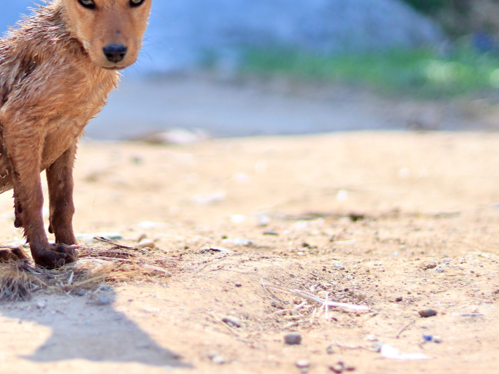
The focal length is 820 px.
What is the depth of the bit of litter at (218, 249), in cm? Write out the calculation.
Edges: (199, 249), (234, 251)
Physical size ≈ 17.7 cm
Size in pixels = √((234 - 199)² + (251 - 249)²) = 35 px
Distance = focal length · physical size / size in pixels = 820 · 17.7 / 35 = 414.7 cm
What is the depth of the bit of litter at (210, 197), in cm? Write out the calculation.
Edges: (193, 200), (225, 195)
Physical size ≈ 23.3 cm
Size in pixels = √((225 - 193)² + (200 - 195)²) = 32 px
Distance = focal length · physical size / size in pixels = 820 · 23.3 / 32 = 597.1 cm
